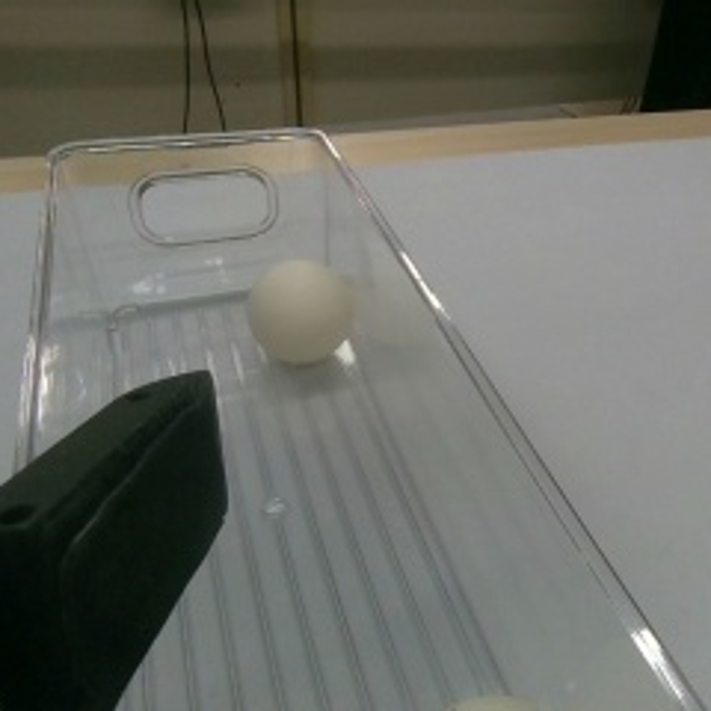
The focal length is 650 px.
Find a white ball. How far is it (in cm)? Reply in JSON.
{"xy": [303, 294], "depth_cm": 24.7}
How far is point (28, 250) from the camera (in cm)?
30.4
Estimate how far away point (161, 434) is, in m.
0.075
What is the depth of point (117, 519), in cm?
6.6
